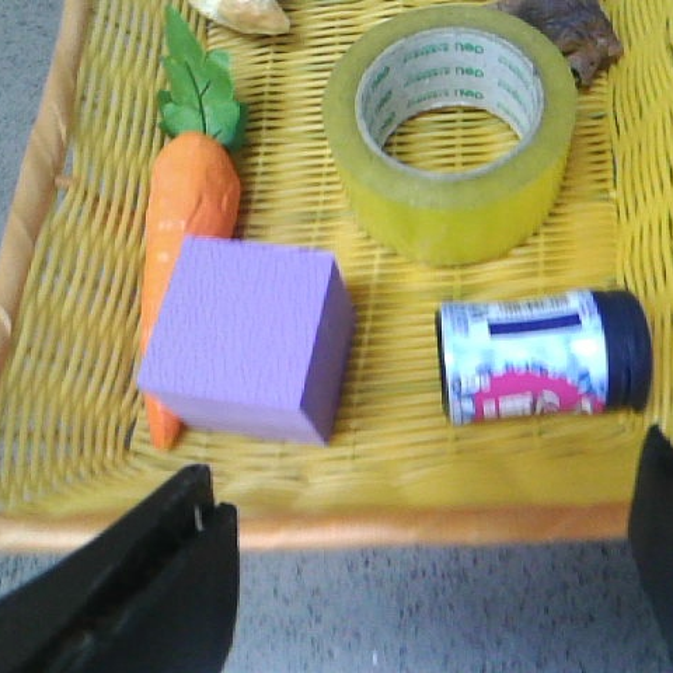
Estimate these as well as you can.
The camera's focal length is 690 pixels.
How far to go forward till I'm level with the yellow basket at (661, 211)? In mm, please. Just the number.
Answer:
202
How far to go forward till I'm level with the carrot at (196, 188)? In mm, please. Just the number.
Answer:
213
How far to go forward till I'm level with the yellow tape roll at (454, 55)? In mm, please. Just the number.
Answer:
256
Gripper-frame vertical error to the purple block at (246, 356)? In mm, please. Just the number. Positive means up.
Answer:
-28
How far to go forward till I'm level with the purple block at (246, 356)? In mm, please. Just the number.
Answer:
127
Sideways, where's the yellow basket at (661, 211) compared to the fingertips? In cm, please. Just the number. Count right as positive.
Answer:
10
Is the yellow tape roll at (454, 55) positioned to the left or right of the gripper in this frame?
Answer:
right
